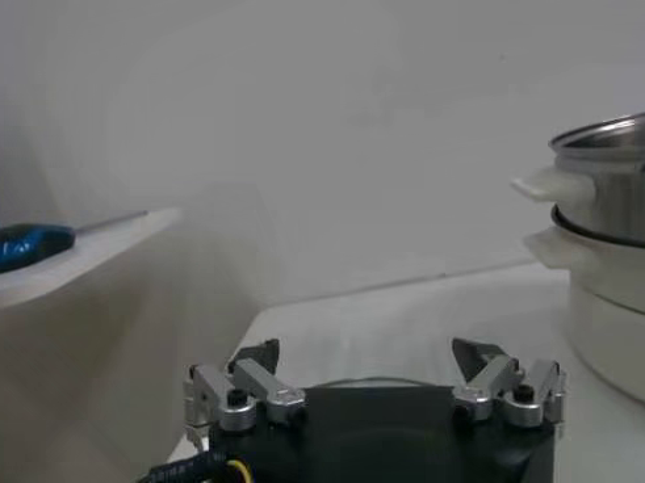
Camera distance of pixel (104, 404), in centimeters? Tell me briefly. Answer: 87.5 centimeters from the camera.
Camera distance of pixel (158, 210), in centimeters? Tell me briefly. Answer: 74.0 centimeters from the camera.
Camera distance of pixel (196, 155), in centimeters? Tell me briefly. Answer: 71.2 centimeters from the camera.
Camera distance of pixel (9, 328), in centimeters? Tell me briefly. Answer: 85.1 centimeters from the camera.
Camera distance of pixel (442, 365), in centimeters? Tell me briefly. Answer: 47.7 centimeters from the camera.
